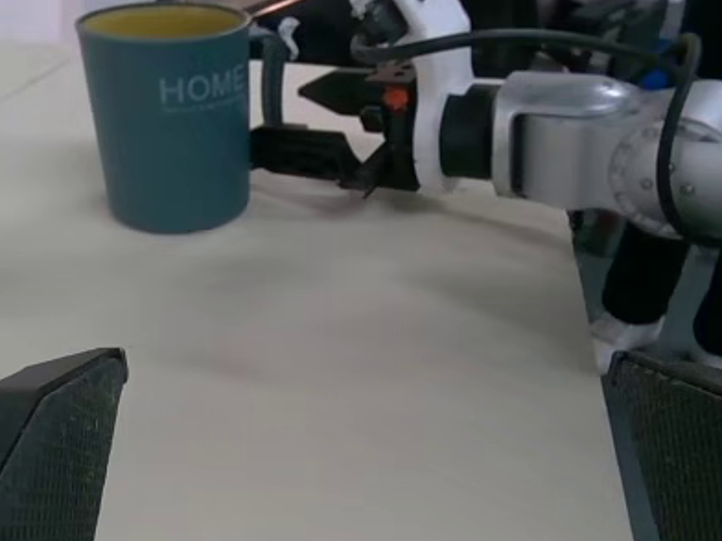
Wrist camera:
1. Estimate depth: the spot at (500, 126). Give it in inches. Reply in plain English.
The depth of the spot at (500, 126) is 13.7 inches.
2. Estimate depth: the spot at (516, 245). Give it in inches. Reply in plain English.
The depth of the spot at (516, 245) is 14.9 inches.
3. Estimate depth: the spot at (441, 157). Give it in inches. Reply in plain English.
The depth of the spot at (441, 157) is 14.3 inches.
4. Estimate depth: the spot at (91, 321). Give it in inches. Reply in plain English.
The depth of the spot at (91, 321) is 11.7 inches.
5. Estimate depth: the spot at (577, 138). Give it in inches. Reply in plain English.
The depth of the spot at (577, 138) is 13.1 inches.
6. Estimate depth: the spot at (232, 142). Give it in inches. Reply in plain English.
The depth of the spot at (232, 142) is 13.9 inches.
7. Find the depth of the spot at (247, 243). Give it in inches. Reply in plain English.
In this image, the depth of the spot at (247, 243) is roughly 14.3 inches.
8. Estimate the true distance between the spot at (232, 142) and the spot at (247, 243). Give it in inches. Reply in plain English.
The Euclidean distance from the spot at (232, 142) to the spot at (247, 243) measures 2.0 inches.
